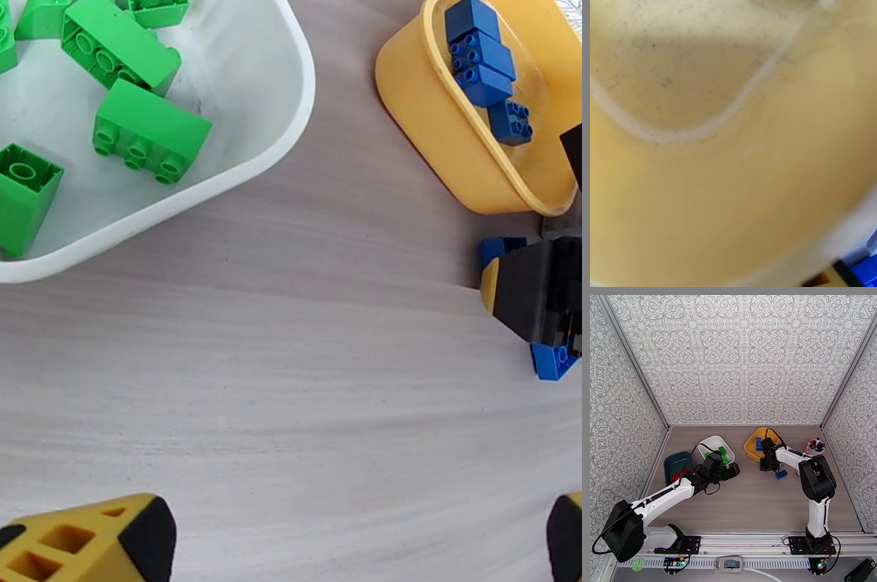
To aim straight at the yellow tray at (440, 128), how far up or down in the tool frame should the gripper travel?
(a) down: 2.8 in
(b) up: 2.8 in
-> (b)
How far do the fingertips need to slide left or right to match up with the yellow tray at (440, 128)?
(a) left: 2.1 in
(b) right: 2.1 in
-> (b)
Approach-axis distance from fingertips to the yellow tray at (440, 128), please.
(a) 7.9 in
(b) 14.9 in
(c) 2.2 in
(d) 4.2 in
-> (a)
